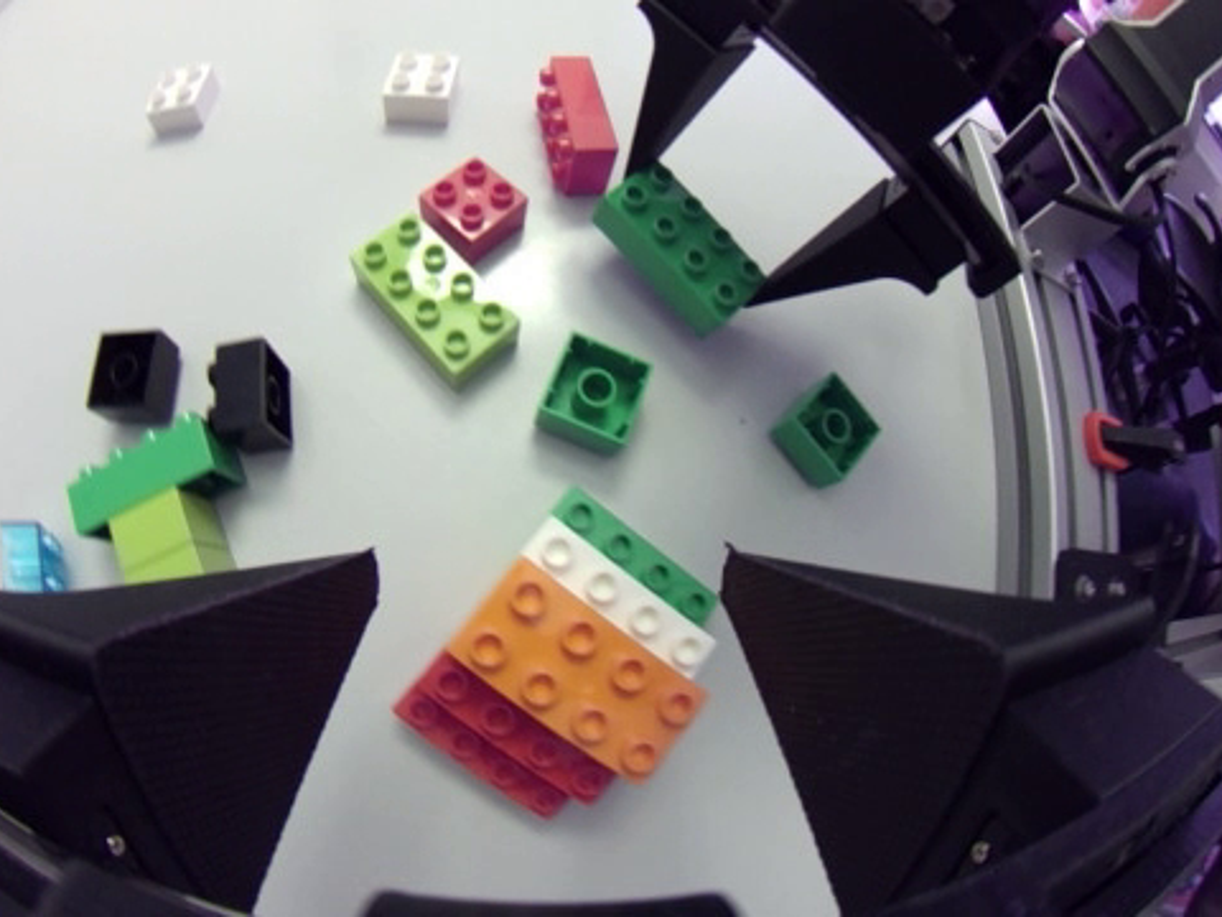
> If this shot were displayed unmirrored, unlike a selfie preview, is the duplo block at (655, 220) on the right or left of the small green brick at (416, 278)? Return JSON.
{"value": "right"}
> Suppose each object is pasted where the other one was. Is the small green brick at (416, 278) now to the left or right of the duplo block at (655, 220)? Return JSON.
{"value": "right"}
> After turning the picture upside down, would the small green brick at (416, 278) end up nearer the bottom edge than the orange brick at (558, 661)? Return JSON.
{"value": "yes"}
> Would it be a mistake to say the orange brick at (558, 661) is farther from the camera than the duplo block at (655, 220)? Return JSON.
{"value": "yes"}
